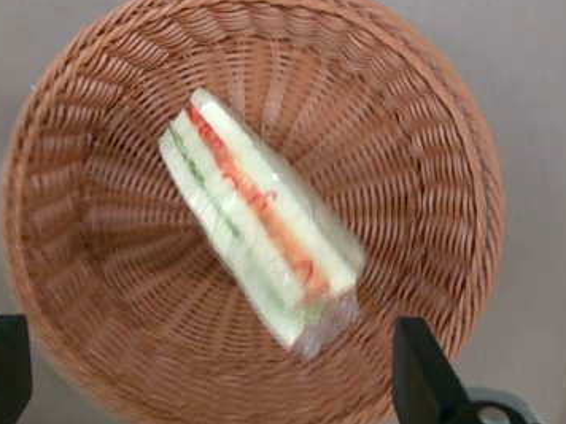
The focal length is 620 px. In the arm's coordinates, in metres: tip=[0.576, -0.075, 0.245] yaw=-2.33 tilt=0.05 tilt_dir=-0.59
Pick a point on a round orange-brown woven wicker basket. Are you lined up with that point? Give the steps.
Round orange-brown woven wicker basket: at (139, 315)
Going straight down, the gripper lands at: (239, 193)
Error right in the image ≈ -0.073 m
Error up in the image ≈ -0.103 m
Image right, in the arm's axes = (cos(yaw), sin(yaw)) = (cos(-2.33), sin(-2.33)) = (-0.688, -0.725)
Image up, in the arm's axes = (-sin(yaw), cos(yaw)) = (0.725, -0.688)
Move = error right × image right + error up × image up = -0.073 × (-0.688, -0.725) + (-0.103) × (0.725, -0.688) = (-0.024, 0.124) m
New position = tip + move = (0.576, -0.075) + (-0.024, 0.124) = (0.552, 0.049) m
Length of the move = √((-0.024)² + 0.124²) = 0.126 m
Lined up (within 0.02 m)? 0.126 ≥ 0.02, so no
